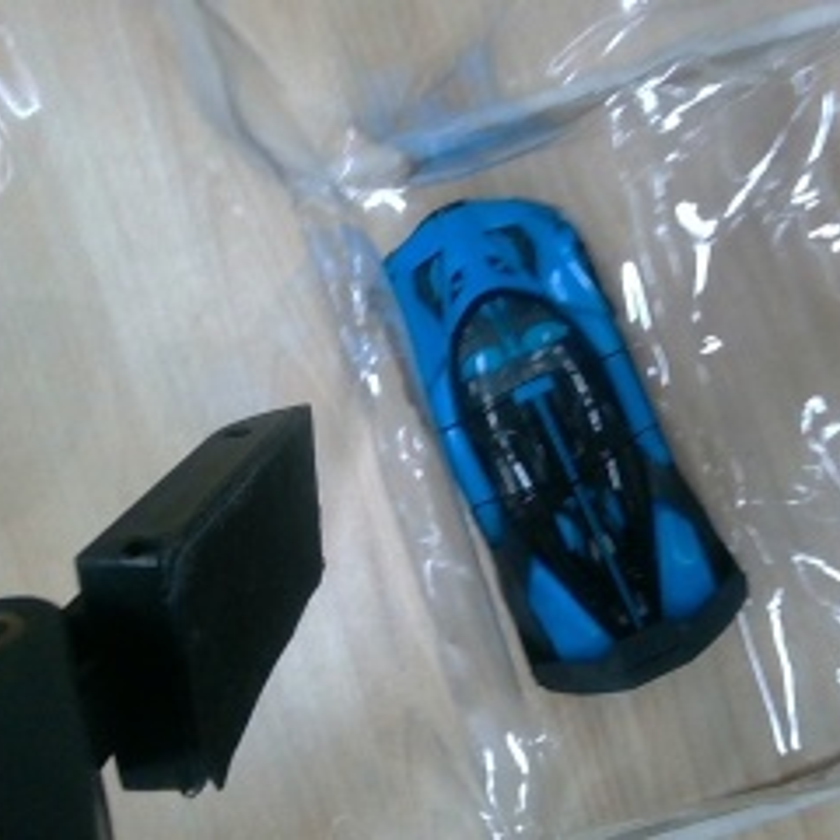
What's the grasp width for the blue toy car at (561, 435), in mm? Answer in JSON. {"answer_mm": 62}
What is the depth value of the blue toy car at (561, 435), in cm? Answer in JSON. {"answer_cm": 22}
